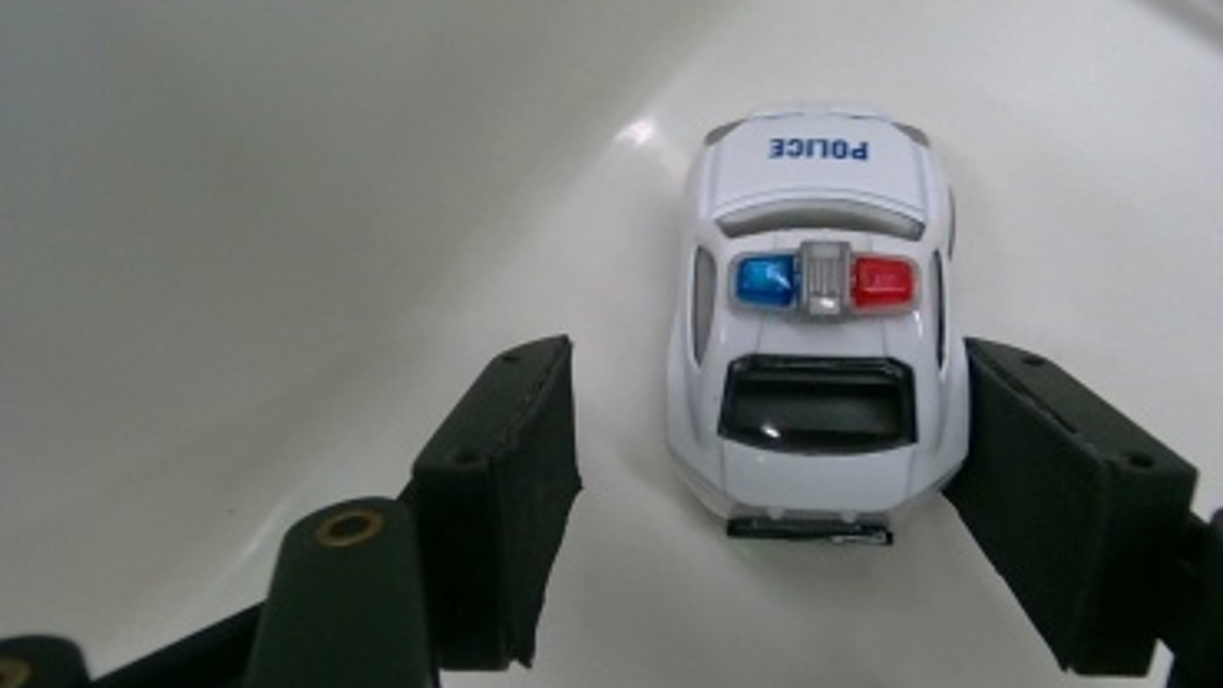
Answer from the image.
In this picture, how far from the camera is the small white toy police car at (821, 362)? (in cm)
8.4 centimetres
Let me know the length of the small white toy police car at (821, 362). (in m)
0.060 metres
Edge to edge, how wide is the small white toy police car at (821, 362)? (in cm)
3.4 centimetres
